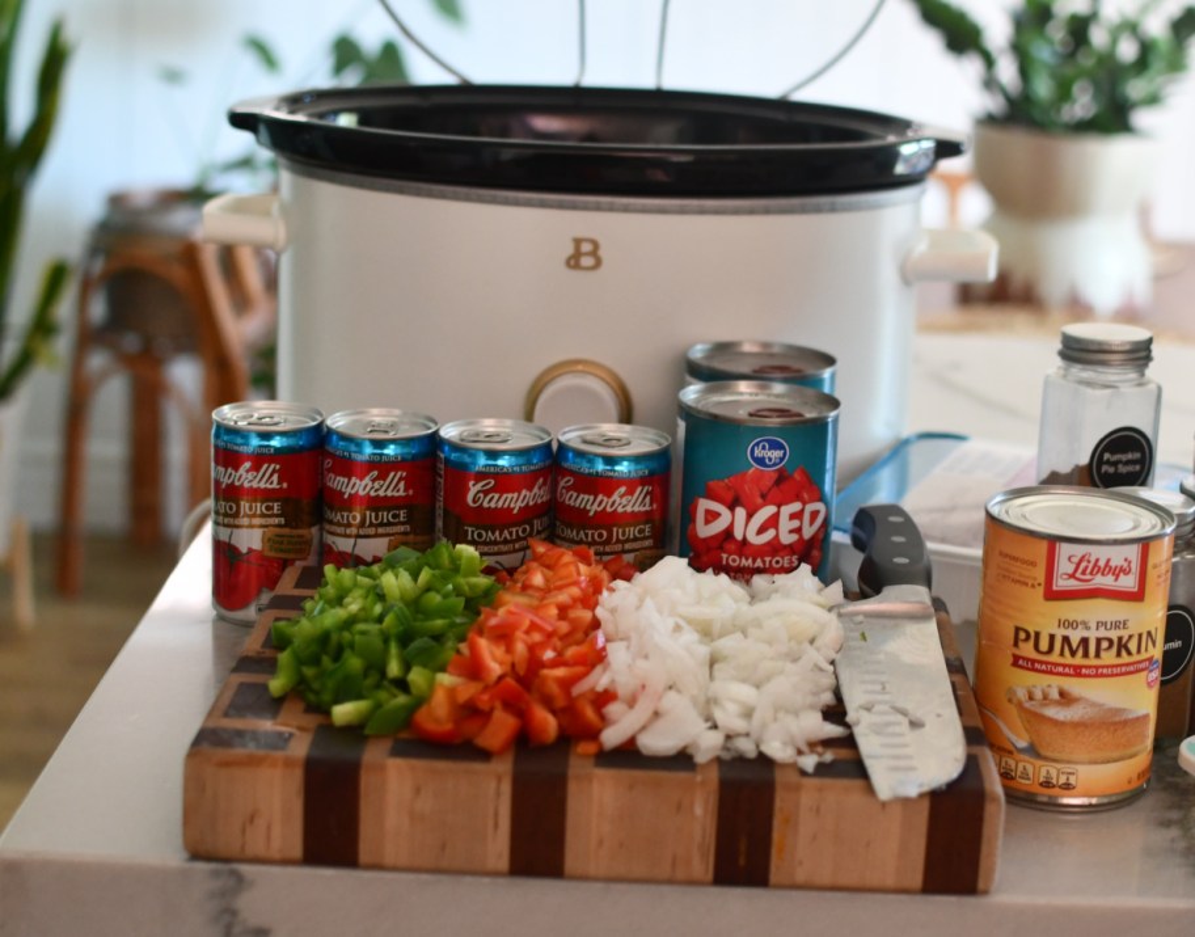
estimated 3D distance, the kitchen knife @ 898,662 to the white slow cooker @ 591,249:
0.3 metres
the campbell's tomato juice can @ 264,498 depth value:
1.3 metres
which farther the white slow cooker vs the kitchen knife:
the white slow cooker
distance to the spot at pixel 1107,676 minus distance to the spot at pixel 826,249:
-0.3 metres
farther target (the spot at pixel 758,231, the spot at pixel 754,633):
the spot at pixel 758,231
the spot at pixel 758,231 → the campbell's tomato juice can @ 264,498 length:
0.3 metres
